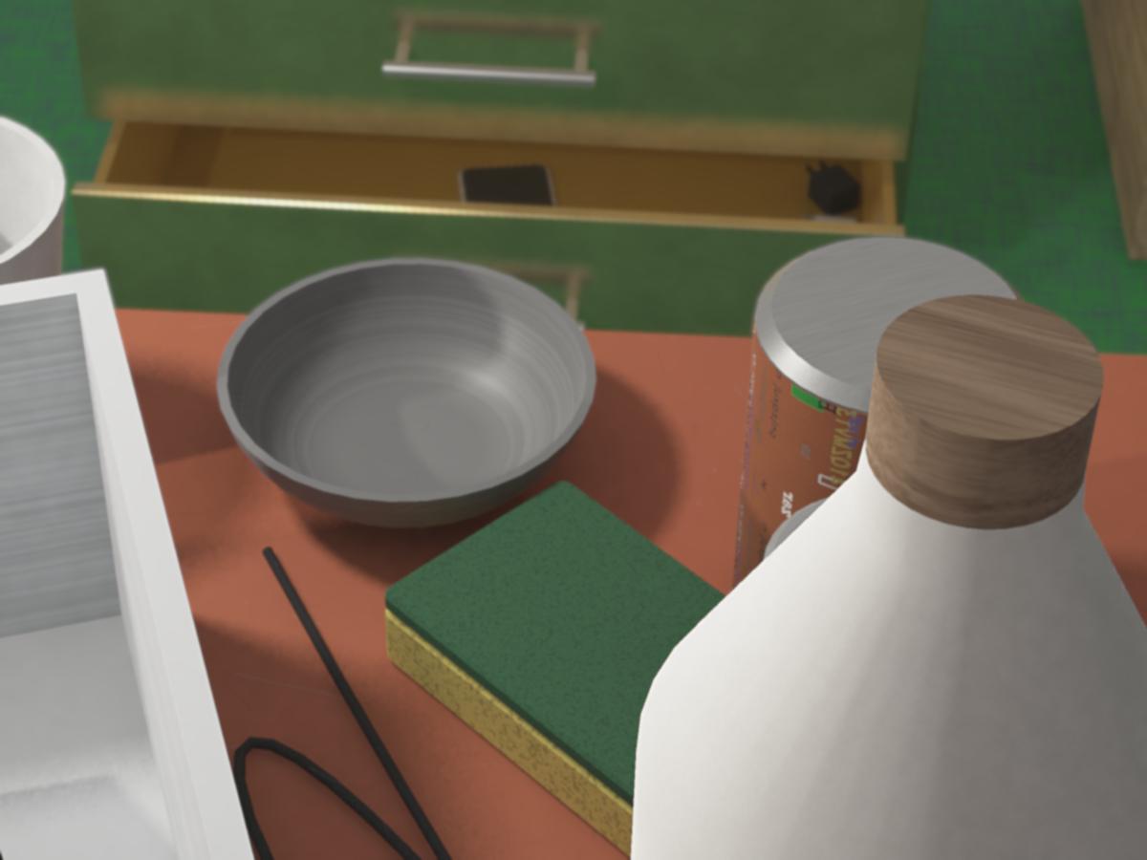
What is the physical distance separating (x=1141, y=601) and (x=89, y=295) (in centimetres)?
31.6

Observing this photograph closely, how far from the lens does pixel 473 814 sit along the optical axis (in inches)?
26.79

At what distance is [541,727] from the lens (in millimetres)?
672

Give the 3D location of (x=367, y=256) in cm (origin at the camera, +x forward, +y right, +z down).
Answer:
(178.4, -14.4, -12.1)

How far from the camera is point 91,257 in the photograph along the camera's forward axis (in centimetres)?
180.0

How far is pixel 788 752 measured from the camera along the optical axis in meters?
0.358

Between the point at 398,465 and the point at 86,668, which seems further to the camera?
the point at 398,465

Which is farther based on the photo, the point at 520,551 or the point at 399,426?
the point at 399,426

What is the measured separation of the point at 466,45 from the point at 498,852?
112.9cm

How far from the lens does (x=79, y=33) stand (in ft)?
5.738

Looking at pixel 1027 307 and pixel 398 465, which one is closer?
pixel 1027 307

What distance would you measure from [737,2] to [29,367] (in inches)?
43.32

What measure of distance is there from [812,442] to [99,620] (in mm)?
214

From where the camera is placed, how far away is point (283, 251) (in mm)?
1786

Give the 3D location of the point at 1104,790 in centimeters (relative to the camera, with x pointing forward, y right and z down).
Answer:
(35.6, 7.4, 5.0)

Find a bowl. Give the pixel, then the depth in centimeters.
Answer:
(406, 390), 80.5 centimeters

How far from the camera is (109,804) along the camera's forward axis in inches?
26.62

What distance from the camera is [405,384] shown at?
807 millimetres
